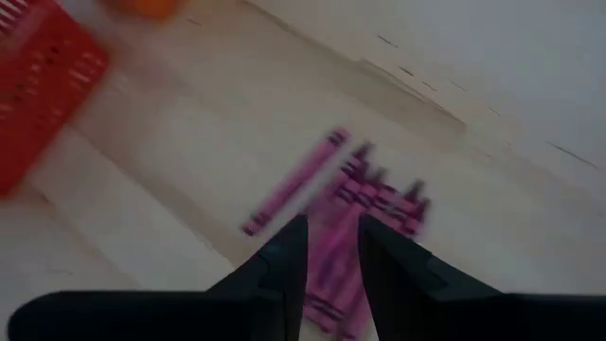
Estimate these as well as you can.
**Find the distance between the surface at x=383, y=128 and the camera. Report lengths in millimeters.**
The depth is 173 mm.

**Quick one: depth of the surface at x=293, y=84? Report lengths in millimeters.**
About 188 mm.

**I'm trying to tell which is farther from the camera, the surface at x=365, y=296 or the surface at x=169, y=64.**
The surface at x=169, y=64.

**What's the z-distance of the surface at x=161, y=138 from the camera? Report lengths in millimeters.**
Looks like 197 mm.

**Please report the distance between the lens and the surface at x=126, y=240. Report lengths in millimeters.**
Around 188 mm.

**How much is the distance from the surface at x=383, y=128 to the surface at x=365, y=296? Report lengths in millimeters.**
roughly 91 mm

